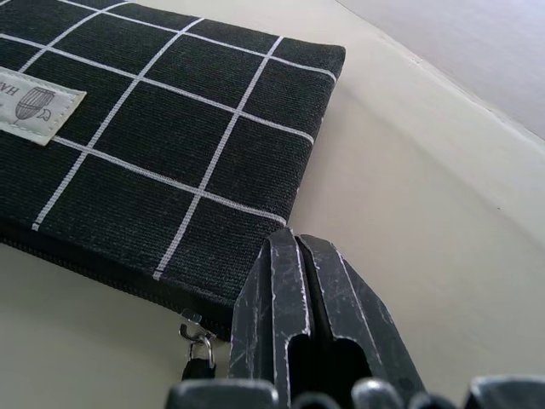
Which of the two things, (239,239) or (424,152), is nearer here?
(239,239)

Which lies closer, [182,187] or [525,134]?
[182,187]

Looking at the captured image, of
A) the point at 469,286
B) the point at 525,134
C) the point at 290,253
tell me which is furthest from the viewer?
the point at 525,134

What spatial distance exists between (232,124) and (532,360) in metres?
0.12

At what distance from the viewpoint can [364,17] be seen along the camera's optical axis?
0.19 meters

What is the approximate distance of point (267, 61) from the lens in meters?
0.14

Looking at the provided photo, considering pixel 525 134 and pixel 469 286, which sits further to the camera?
pixel 525 134

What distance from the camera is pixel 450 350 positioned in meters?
0.10

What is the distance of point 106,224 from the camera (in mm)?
93

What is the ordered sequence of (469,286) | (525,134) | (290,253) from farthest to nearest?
1. (525,134)
2. (469,286)
3. (290,253)

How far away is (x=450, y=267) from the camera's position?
11.6cm

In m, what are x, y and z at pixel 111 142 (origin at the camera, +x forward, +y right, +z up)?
(0.109, -0.051, 0.020)

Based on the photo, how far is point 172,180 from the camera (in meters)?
0.10

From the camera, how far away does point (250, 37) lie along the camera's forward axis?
146 millimetres

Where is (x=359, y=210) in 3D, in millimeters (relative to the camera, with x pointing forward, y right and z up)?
(125, 34, -2)

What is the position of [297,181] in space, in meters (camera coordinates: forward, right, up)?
(0.111, 0.010, 0.008)

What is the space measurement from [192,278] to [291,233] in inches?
1.14

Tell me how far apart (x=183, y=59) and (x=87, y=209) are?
0.239 ft

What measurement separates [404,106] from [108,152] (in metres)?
0.13

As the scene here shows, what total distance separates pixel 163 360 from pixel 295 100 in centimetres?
10.0

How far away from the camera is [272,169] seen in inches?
4.39

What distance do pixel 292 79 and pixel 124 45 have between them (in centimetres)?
6.8

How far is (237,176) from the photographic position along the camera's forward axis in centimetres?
10.8
